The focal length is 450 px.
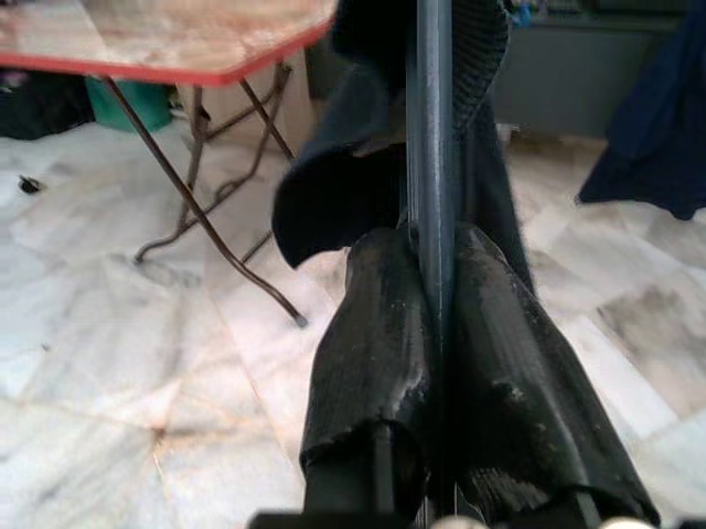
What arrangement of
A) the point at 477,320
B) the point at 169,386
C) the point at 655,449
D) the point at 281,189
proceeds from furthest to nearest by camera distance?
the point at 169,386 → the point at 655,449 → the point at 281,189 → the point at 477,320

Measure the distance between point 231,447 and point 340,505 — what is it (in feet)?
3.09

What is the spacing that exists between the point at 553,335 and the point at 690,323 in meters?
1.31

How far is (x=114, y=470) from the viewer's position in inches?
34.68

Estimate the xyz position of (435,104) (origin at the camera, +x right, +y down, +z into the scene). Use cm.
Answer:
(1.4, -2.7, 7.7)

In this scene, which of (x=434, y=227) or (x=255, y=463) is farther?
(x=255, y=463)

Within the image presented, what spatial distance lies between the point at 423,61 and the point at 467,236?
0.03m

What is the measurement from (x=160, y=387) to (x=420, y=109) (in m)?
1.09

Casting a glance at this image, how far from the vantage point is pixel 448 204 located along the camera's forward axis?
0.07m

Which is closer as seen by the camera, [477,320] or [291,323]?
[477,320]

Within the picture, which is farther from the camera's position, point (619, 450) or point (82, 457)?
point (82, 457)

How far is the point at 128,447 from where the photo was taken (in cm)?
91.3

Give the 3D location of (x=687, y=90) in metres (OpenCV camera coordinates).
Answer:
(0.675, -0.341, 0.896)

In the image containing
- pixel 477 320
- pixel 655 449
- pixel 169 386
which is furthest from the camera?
pixel 169 386

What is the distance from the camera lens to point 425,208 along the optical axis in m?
0.07

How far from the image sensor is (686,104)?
3.020ft

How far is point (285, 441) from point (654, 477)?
701 mm

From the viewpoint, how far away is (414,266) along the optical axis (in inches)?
2.94

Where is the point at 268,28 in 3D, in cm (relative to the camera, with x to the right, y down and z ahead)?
(-13.5, -37.5, 71.8)

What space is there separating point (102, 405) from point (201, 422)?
242 mm

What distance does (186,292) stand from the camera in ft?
4.15

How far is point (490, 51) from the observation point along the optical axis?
9.8 cm

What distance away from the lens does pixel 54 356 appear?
1107 millimetres
